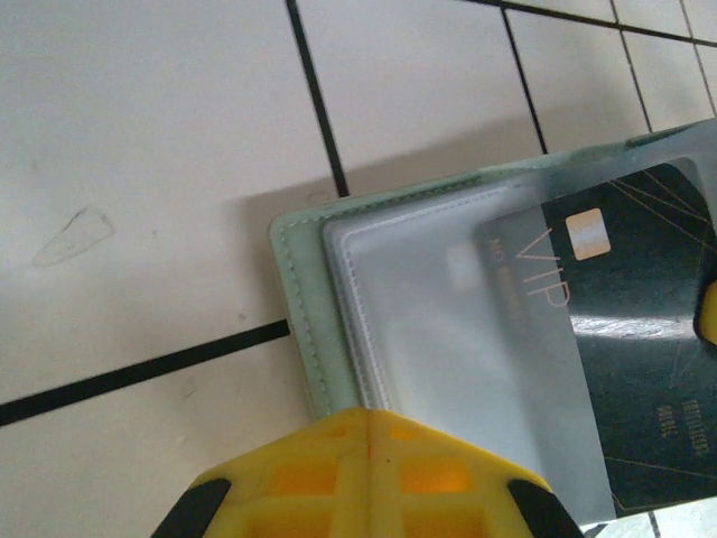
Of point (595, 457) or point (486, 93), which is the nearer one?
point (595, 457)

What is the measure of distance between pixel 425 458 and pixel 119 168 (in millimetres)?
84

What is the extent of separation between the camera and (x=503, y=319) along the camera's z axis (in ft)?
0.352

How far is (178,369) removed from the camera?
0.093 meters

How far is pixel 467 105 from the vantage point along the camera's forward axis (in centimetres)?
15.7

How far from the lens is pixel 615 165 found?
105 millimetres

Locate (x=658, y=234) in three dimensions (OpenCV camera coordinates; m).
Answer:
(0.072, -0.009, 0.104)

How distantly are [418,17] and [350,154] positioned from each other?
6.4 cm

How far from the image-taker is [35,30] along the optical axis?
90 mm

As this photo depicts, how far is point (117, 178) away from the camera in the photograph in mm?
93

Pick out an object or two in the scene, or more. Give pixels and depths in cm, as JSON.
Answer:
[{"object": "dark card", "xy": [639, 359], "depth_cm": 10.7}]

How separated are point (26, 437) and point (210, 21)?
100mm

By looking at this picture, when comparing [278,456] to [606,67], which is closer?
[278,456]

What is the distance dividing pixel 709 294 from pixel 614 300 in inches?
0.87

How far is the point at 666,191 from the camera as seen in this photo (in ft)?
0.341

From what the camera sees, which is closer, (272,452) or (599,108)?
(272,452)

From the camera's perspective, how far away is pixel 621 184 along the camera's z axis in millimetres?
104

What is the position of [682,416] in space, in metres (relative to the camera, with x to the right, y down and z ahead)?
(0.080, 0.036, 0.108)
